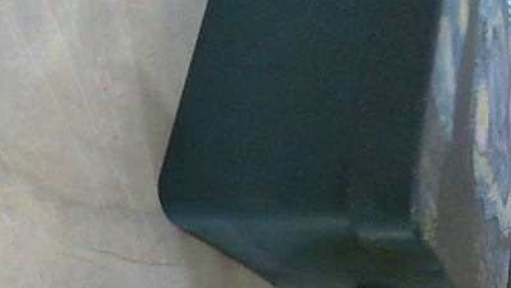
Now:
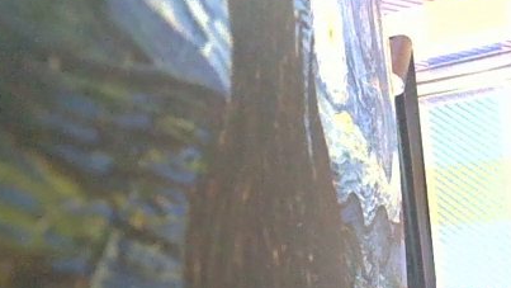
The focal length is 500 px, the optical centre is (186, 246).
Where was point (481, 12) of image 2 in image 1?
out of view
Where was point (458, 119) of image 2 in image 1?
out of view
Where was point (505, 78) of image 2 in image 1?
out of view
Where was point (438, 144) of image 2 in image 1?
out of view
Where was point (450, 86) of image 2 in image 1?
out of view
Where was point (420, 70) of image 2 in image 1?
out of view
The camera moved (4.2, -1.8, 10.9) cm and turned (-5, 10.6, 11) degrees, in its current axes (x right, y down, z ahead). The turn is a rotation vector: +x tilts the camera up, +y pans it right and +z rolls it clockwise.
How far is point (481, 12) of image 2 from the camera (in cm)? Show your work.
In image 1: out of view, so can't triangulate
Estimated depth ~ 57.6 cm
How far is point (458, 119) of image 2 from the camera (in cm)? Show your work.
In image 1: out of view, so can't triangulate
Estimated depth ~ 69.8 cm
